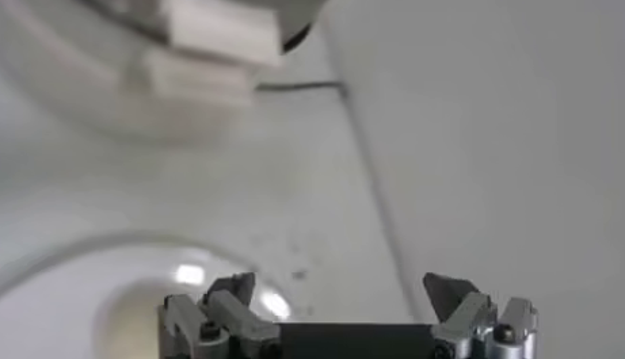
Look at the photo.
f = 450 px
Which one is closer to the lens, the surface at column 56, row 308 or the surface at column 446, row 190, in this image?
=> the surface at column 56, row 308
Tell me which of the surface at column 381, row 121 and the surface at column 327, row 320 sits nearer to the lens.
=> the surface at column 327, row 320
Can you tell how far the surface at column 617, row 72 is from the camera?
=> ~39.2 centimetres
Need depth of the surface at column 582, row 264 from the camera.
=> ~40.1 centimetres
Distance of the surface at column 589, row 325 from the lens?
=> ~39.2 centimetres
